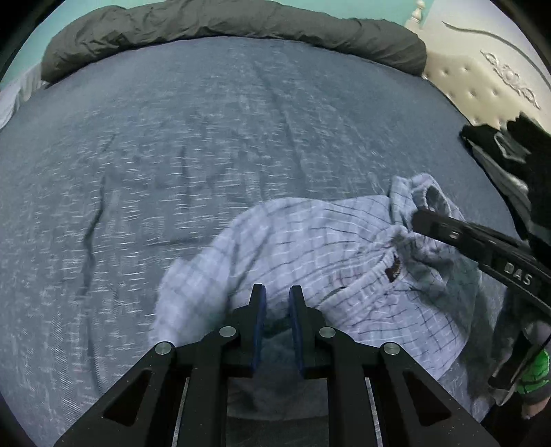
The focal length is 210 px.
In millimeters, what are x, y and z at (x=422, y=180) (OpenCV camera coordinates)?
(170, -63, 201)

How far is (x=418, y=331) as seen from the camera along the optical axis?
132 mm

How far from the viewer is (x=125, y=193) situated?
0.15 metres

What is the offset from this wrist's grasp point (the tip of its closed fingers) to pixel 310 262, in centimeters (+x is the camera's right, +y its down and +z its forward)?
(2.3, -1.5, 1.3)

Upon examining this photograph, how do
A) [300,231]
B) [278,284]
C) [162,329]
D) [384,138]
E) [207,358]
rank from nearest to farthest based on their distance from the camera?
[207,358] < [162,329] < [278,284] < [300,231] < [384,138]

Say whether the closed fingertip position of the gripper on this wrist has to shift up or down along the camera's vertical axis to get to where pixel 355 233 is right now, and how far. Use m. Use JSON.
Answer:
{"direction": "up", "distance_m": 0.035}

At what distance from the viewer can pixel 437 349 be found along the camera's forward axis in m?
0.12

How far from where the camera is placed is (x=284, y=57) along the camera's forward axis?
41.8cm

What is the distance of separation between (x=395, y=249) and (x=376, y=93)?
46.4cm

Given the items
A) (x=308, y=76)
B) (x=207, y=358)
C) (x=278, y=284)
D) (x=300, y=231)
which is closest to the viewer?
(x=207, y=358)

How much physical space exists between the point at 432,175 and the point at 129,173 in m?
0.41

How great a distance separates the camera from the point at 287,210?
0.16 meters

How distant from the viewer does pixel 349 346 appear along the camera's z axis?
6.7 cm

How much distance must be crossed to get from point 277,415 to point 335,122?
327 millimetres

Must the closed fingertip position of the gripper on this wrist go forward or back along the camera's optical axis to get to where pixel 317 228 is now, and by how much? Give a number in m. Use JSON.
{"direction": "forward", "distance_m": 0.028}

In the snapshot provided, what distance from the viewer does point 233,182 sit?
177mm

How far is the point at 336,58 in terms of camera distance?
531 millimetres

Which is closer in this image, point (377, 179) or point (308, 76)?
point (377, 179)

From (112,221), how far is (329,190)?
0.20m

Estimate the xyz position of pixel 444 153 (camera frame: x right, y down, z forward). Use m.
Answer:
(0.361, -0.171, 0.325)

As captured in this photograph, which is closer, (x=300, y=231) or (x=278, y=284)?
(x=278, y=284)

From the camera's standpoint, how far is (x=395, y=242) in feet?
0.55

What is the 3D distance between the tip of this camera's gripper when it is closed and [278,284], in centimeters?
0.4

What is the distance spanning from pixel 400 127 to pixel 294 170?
0.29 meters

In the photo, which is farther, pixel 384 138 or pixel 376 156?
pixel 384 138

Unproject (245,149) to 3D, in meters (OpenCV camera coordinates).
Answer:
(-0.031, -0.084, 0.197)

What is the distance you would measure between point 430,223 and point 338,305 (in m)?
0.09
